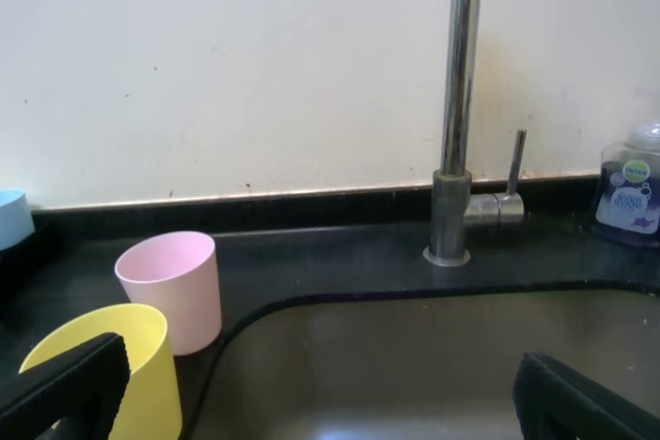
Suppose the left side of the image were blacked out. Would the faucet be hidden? no
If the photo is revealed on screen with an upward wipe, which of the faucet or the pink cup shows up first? the pink cup
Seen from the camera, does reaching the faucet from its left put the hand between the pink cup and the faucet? yes
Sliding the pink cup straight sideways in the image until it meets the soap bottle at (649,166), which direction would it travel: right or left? right
